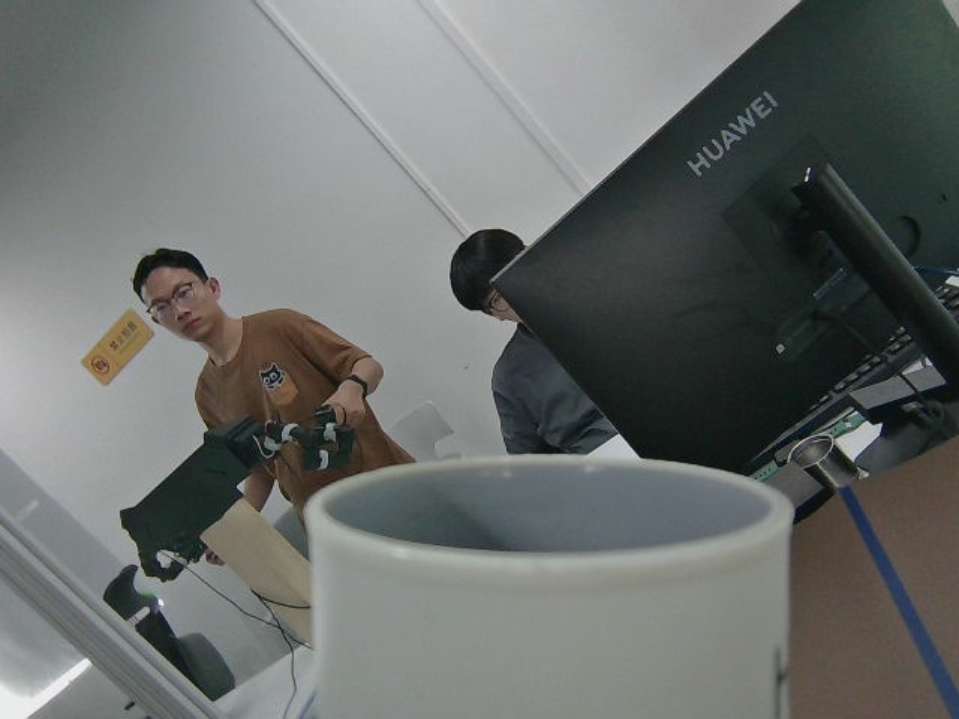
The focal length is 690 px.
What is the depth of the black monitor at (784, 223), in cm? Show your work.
True size: about 32.2 cm
Edges: (682, 110), (892, 342)
Size in the image = sqrt((892 - 682)^2 + (342 - 110)^2) = 313 px
Depth = focal length * true size / size in the image = 690 * 32.2 / 313 = 71.0 cm
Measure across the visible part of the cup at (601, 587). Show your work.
True size: about 7.5 cm
Edges: (313, 587), (788, 587)
Size in the image = 788 - 313 = 475 px
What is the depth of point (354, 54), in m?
2.39
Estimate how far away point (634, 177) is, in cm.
65.7
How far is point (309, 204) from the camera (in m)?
2.62
